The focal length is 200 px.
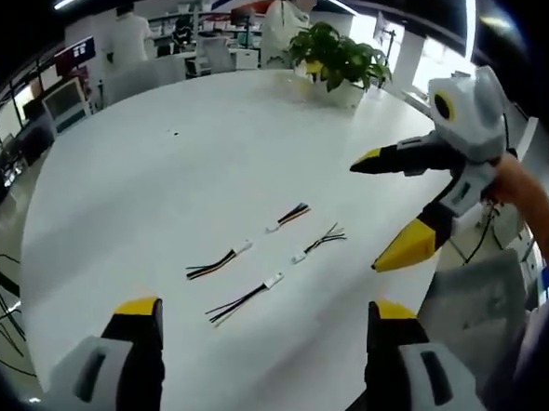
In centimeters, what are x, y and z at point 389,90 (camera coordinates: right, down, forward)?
(269.0, -269.0, 338.3)

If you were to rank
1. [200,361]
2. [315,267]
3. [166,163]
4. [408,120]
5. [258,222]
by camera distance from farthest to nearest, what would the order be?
1. [408,120]
2. [166,163]
3. [258,222]
4. [315,267]
5. [200,361]

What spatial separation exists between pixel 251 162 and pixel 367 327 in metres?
0.332

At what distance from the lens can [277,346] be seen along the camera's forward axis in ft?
0.557

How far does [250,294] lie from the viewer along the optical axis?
0.678 ft

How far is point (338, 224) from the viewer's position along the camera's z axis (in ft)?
0.953

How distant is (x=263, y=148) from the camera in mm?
400

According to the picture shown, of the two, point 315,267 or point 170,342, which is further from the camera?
point 315,267

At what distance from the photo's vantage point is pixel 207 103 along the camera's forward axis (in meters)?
0.557

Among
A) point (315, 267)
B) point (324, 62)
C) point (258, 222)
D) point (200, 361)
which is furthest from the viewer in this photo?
point (324, 62)

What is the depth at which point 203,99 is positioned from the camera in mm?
579

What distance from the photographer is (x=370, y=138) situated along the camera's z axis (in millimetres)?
525

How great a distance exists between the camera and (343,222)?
0.294m

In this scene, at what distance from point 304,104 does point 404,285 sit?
0.624 metres

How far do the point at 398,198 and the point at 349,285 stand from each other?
0.243m

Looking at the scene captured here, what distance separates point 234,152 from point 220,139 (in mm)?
67

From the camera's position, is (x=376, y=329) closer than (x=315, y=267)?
Yes

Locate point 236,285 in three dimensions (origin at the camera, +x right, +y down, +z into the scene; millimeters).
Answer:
(-44, 93, 212)

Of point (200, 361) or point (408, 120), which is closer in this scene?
point (200, 361)

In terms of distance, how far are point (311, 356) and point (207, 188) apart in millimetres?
284

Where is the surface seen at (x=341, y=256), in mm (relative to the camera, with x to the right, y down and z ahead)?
(94, 70, 255)

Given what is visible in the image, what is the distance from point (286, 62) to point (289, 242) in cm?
141.4

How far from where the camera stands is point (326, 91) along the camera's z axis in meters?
0.611
